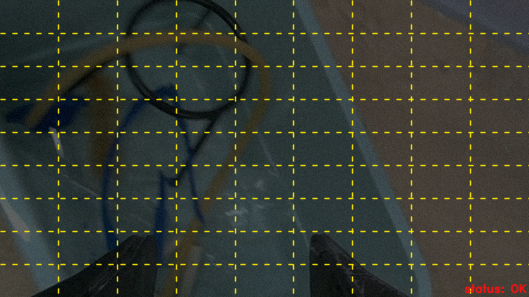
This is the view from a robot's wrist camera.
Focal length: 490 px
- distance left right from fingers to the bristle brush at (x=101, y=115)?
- 11.4 centimetres left.
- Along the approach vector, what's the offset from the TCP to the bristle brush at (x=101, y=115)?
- Approximately 20.3 centimetres.
